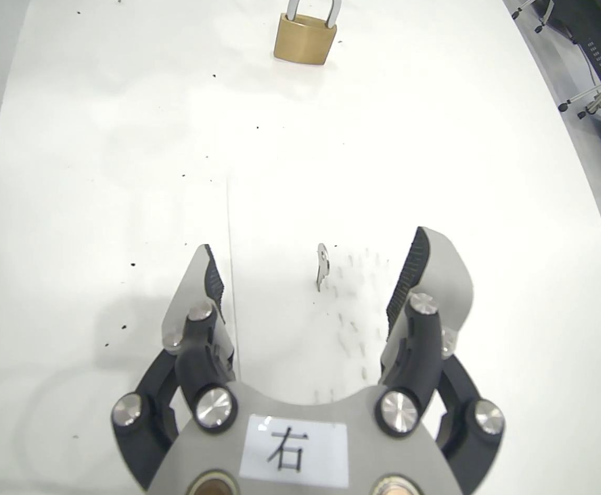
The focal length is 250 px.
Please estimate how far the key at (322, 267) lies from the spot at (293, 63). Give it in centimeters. 17.7
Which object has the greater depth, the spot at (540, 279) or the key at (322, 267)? spot at (540, 279)
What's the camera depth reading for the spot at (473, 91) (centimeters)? 26.6
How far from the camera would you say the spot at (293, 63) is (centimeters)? 20.6
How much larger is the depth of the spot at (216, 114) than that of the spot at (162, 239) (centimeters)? 2.6
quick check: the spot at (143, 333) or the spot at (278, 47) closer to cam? spot at (143, 333)
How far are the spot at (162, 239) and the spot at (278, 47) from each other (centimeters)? 17.8
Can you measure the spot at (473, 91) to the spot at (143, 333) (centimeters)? 38.6
